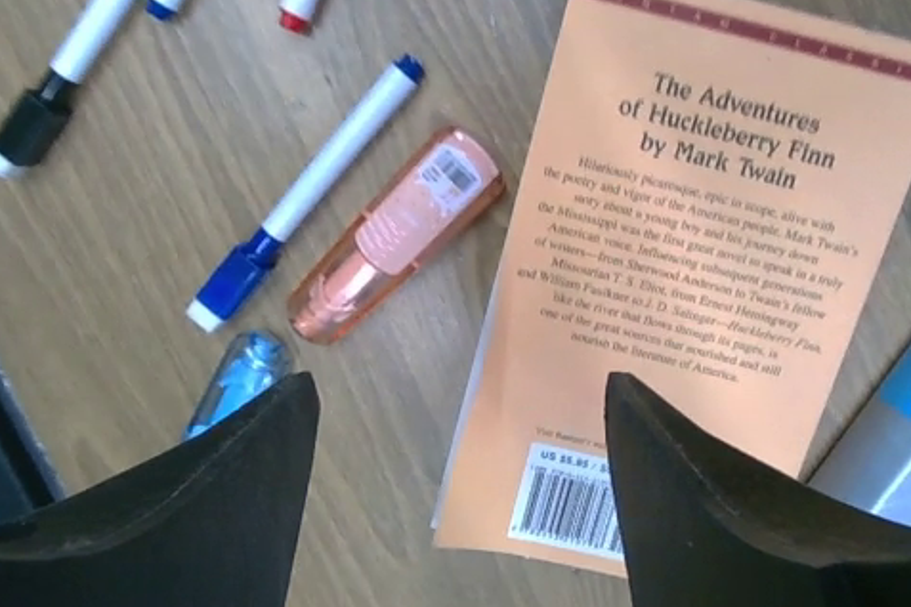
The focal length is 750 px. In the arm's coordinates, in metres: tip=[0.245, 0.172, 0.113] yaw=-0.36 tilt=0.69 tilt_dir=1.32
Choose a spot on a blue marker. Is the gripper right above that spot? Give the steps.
Blue marker: at (247, 264)
Spot straight below the gripper: (492, 312)
Gap right in the picture ≈ -0.080 m
Gap up in the picture ≈ 0.013 m
Picture right, in the arm's axes = (cos(yaw), sin(yaw)) = (cos(-0.36), sin(-0.36)) = (0.936, -0.352)
Picture up, in the arm's axes = (-sin(yaw), cos(yaw)) = (0.352, 0.936)
Move = gap right × picture right + gap up × picture up = -0.080 × (0.936, -0.352) + 0.013 × (0.352, 0.936) = (-0.070, 0.040) m
Target = tip + move = (0.245, 0.172) + (-0.070, 0.040) = (0.175, 0.212) m
Length of the move = √((-0.070)² + 0.040²) = 0.081 m
Lined up (within 0.02 m)? 0.081 ≥ 0.02, so no
